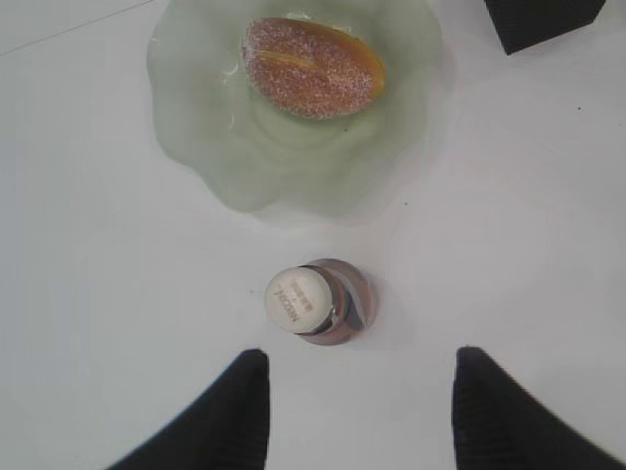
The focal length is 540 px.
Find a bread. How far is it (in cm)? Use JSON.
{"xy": [312, 68], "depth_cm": 38.2}
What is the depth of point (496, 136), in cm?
42.3
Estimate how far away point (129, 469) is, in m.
0.074
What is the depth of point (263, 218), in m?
0.439
